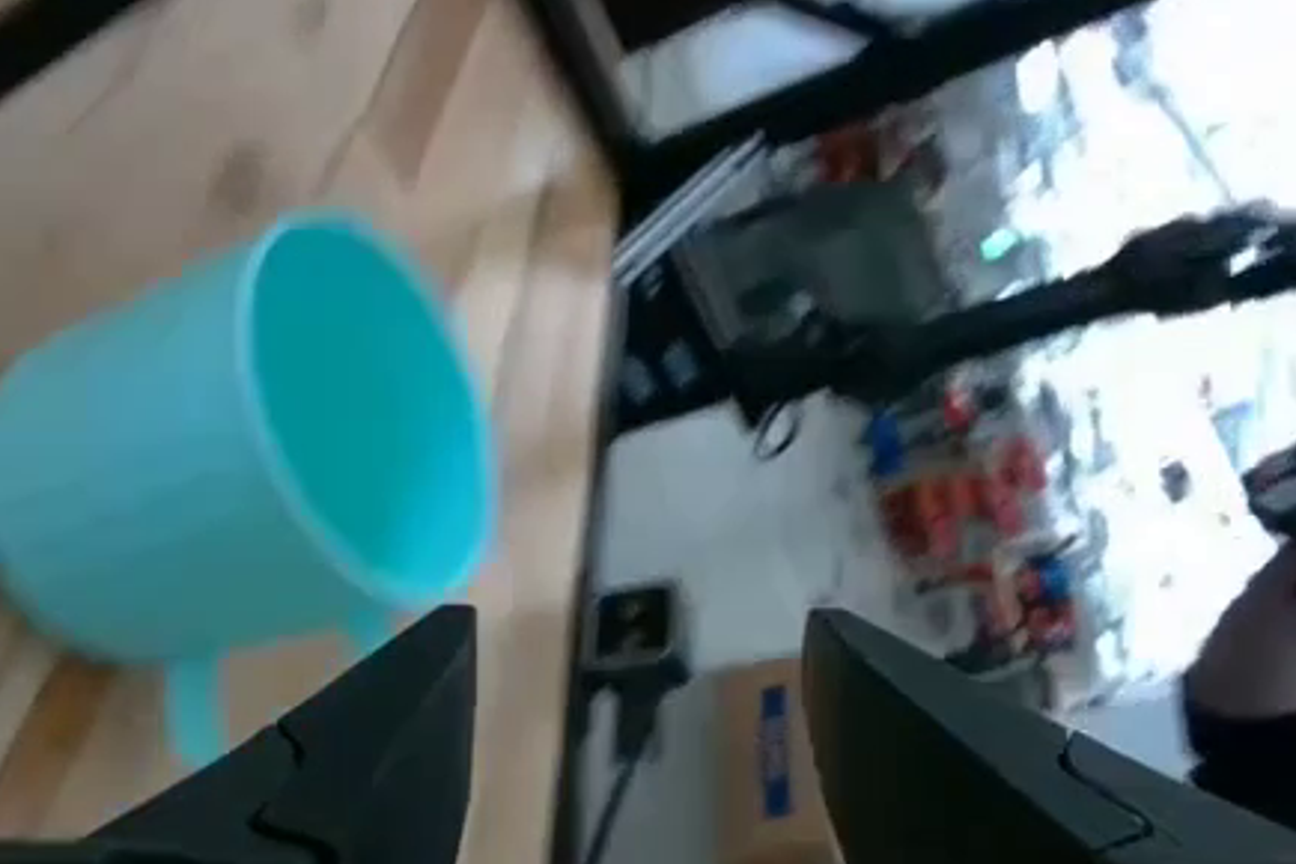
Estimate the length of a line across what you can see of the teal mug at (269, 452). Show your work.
Physical size ≈ 11.6 cm
Endpoints: (30, 619), (448, 328)
Size in pixels = √((448 - 30)² + (619 - 328)²) = 509 px
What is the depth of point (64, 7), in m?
0.17
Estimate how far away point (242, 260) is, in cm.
18.0
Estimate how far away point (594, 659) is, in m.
0.46
